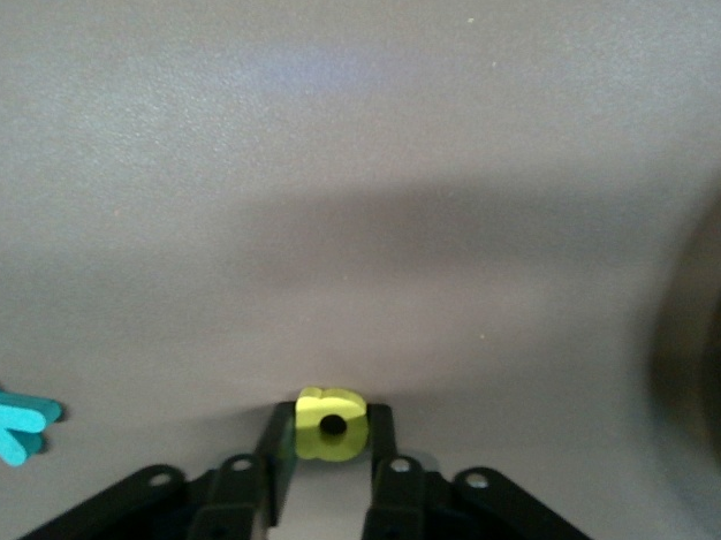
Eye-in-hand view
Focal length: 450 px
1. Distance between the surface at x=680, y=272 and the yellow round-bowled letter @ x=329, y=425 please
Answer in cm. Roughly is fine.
13 cm
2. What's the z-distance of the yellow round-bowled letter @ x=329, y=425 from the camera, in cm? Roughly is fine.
16 cm
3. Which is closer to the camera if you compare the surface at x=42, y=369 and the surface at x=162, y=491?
the surface at x=162, y=491
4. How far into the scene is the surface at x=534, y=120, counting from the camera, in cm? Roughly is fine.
14 cm
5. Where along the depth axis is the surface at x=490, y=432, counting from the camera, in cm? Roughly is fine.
16 cm
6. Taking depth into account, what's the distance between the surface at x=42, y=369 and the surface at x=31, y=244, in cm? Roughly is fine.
4 cm
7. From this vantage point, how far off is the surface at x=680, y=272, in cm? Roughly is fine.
15 cm
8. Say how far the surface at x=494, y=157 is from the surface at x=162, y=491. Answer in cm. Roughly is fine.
13 cm
